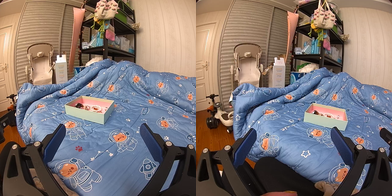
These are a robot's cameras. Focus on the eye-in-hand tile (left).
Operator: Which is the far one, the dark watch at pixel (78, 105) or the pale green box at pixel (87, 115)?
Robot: The dark watch sits farther back.
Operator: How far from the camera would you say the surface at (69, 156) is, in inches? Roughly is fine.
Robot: It's about 8 inches away.
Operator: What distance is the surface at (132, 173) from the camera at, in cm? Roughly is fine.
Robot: Maybe 16 centimetres.
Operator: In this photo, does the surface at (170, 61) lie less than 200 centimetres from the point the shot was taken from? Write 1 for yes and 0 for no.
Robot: 1
